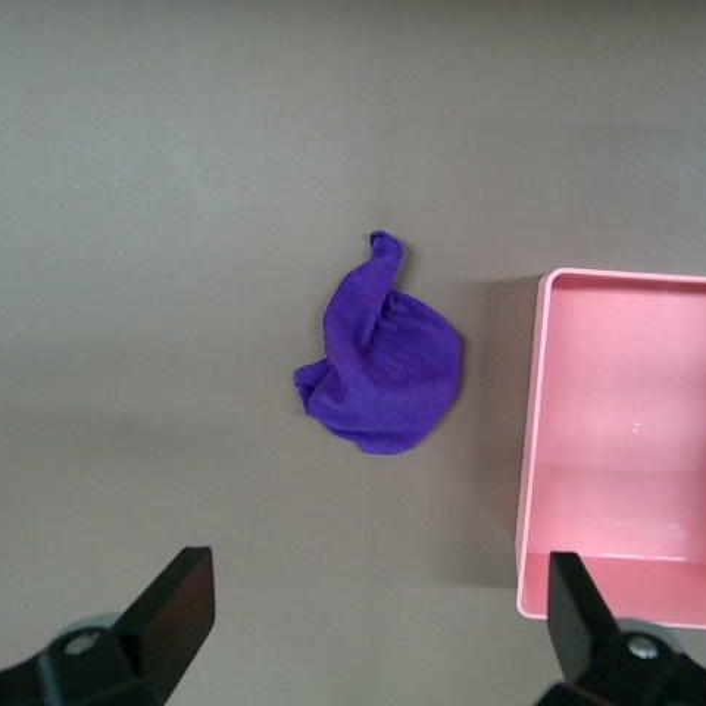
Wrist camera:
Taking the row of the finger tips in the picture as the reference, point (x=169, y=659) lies below it.
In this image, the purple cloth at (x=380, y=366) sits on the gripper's left.
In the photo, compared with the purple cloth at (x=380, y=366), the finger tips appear lower.
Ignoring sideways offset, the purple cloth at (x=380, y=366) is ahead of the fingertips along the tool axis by 0.41 m.
